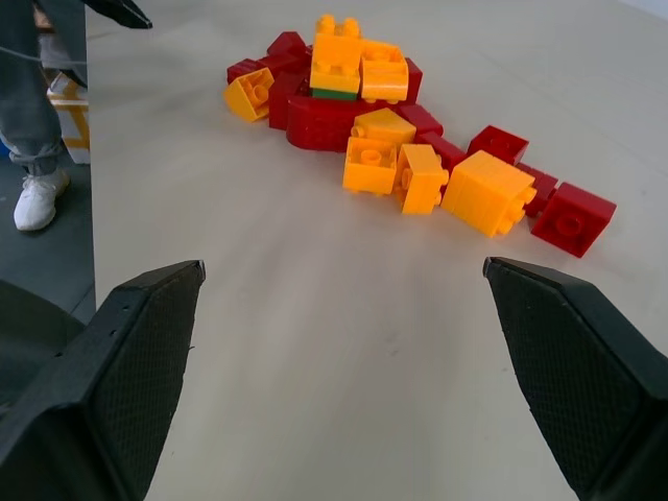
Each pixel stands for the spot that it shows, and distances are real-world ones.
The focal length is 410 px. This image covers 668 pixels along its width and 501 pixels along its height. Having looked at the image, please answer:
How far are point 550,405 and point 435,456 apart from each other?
9.0 cm

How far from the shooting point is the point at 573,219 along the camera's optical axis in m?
0.225

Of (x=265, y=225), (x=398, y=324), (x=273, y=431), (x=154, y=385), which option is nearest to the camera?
(x=154, y=385)

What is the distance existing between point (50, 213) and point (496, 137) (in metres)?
1.330

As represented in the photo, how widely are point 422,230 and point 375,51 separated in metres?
0.133

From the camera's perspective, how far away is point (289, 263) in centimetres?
21.5

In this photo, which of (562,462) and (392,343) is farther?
(392,343)

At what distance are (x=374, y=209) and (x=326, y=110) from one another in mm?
75

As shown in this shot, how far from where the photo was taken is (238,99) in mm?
296

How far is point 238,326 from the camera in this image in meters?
0.187

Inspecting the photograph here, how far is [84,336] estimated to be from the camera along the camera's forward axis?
64mm

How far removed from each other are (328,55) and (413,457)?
23.1 centimetres

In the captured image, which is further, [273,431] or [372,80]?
[372,80]

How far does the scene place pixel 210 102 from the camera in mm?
317

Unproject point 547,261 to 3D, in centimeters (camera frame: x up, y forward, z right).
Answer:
(-0.8, 23.0, 12.3)

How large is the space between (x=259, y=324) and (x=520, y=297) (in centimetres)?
12.6

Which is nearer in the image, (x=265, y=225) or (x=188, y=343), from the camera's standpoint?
(x=188, y=343)

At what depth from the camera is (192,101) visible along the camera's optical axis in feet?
1.037

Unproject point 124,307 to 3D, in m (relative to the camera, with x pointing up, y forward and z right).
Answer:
(-0.010, 0.071, -0.035)

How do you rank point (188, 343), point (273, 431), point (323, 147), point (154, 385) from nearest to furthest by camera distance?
point (154, 385) < point (188, 343) < point (273, 431) < point (323, 147)

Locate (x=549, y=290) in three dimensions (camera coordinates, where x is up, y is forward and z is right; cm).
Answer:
(-0.8, 7.6, 4.1)

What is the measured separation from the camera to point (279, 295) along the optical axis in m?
0.200

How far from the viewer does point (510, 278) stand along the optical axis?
9.2cm
